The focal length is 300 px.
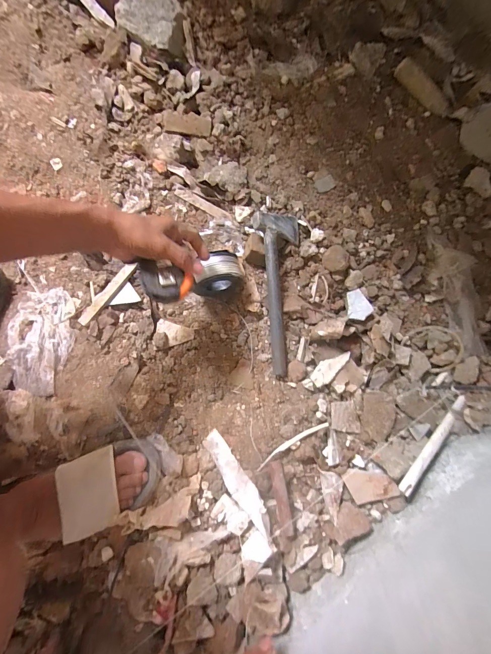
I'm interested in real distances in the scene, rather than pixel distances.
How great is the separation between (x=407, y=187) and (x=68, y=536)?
0.796m

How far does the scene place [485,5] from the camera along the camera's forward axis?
0.585 m

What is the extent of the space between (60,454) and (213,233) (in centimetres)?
44.2

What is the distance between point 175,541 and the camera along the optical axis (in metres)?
0.444

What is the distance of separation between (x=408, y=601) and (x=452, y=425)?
0.923 feet

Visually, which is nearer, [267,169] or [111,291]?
[111,291]

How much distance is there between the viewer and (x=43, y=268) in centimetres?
53.3

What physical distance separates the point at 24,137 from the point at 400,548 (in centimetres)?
95.5

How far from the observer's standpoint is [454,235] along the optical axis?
54.5 cm

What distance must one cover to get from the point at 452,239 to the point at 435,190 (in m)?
0.106

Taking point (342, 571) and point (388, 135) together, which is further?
point (388, 135)

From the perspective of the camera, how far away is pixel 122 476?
449 mm

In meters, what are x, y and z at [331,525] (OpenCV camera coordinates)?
(0.136, 0.313, 0.473)

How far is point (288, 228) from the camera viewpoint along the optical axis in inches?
21.07

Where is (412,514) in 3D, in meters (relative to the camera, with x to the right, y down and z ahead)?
(0.255, 0.285, 0.458)

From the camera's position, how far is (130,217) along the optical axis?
349mm

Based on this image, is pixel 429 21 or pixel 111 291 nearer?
pixel 111 291

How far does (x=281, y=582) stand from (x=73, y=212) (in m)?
0.590

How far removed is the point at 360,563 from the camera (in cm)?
44.0

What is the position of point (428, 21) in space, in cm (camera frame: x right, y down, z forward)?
(38.4, -64.0, 63.0)

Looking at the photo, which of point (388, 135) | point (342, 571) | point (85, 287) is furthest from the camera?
point (388, 135)

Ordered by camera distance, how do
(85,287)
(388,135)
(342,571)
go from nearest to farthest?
1. (342,571)
2. (85,287)
3. (388,135)

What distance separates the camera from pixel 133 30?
620 mm
